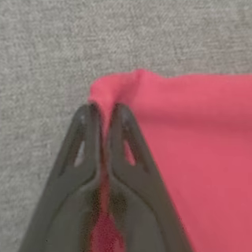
Q1. How far into the scene is the surface at x=69, y=52, counting from the camera?
Options: 11.6 cm | 6.5 cm
A1. 11.6 cm

Q2. please estimate depth for the surface at x=228, y=172
Options: 17.2 cm | 12.1 cm | 34.3 cm | 24.3 cm
A2. 12.1 cm

Q3. Estimate how far from the lens the surface at x=188, y=175 is.
Options: 5.4 cm | 11.7 cm
A3. 11.7 cm

Q4. If I drew a straight line from the surface at x=80, y=121 to the surface at x=188, y=175, how long would it be?
Options: 4.0 cm | 16.9 cm | 10.4 cm | 6.4 cm
A4. 4.0 cm

Q5. Looking from the camera, how much further away is the surface at x=238, y=190 than the surface at x=80, y=121? Measure in cm.
A5. 2.5 cm

